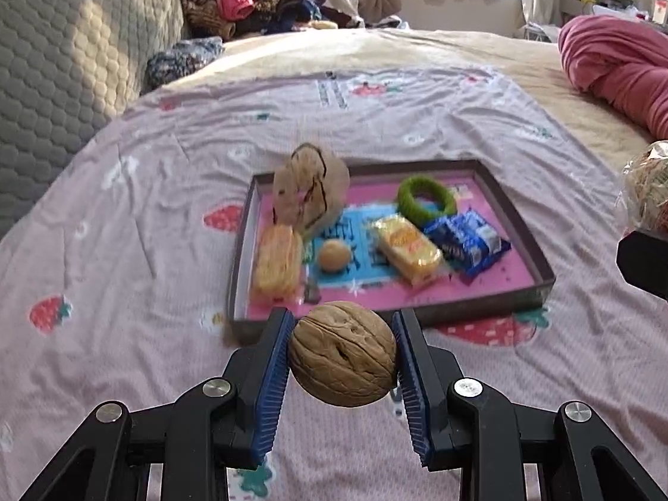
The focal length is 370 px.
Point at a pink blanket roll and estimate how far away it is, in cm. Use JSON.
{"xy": [631, 66], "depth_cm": 62.6}
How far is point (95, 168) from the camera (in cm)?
53.8
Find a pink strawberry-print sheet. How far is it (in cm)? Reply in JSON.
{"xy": [99, 299], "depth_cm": 32.7}
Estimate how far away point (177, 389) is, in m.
0.259
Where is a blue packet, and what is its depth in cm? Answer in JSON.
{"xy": [466, 237], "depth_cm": 35.5}
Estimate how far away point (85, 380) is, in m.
0.249
